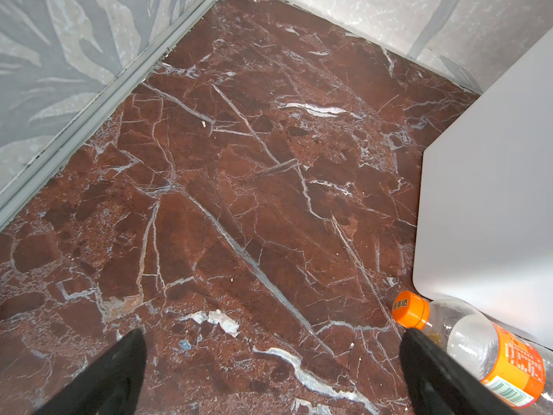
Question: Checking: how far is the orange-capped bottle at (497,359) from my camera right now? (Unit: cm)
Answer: 22.0

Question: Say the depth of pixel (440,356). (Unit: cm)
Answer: 7.9

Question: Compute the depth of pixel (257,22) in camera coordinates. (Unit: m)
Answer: 0.407

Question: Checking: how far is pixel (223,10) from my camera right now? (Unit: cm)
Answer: 40.2

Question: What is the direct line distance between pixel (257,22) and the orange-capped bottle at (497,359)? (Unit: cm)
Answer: 48.8

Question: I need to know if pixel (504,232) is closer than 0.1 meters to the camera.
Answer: no

